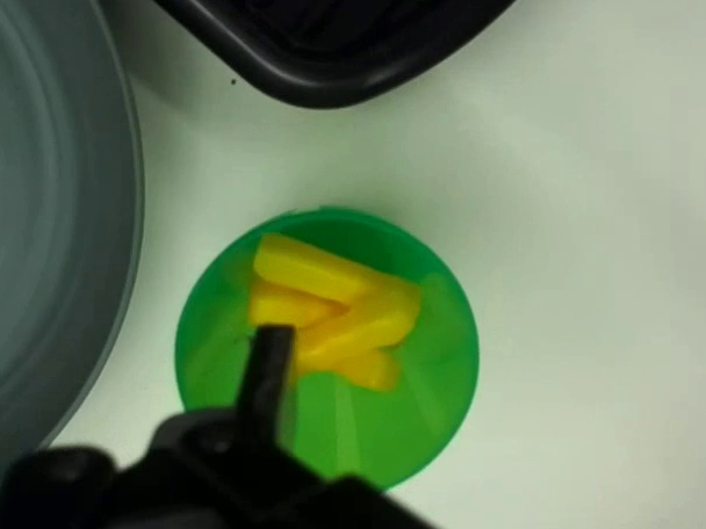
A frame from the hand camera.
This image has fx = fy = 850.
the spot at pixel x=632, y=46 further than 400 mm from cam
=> No
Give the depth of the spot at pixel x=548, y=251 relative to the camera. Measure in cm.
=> 29.1 cm
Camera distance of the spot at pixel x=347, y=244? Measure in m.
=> 0.259 m
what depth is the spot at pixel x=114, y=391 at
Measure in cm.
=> 30.0 cm
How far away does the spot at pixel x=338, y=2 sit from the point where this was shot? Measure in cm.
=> 26.8 cm
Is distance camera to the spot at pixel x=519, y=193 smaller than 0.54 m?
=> Yes
